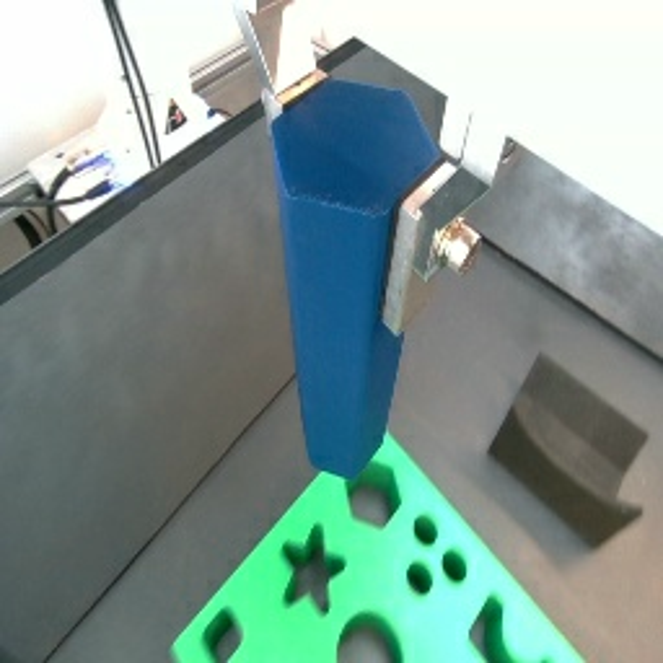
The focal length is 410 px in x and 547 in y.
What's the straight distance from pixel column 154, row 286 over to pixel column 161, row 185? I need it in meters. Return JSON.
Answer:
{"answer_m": 0.077}
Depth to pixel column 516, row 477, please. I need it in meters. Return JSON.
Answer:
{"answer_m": 0.430}
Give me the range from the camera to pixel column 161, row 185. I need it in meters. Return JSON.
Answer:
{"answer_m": 0.404}
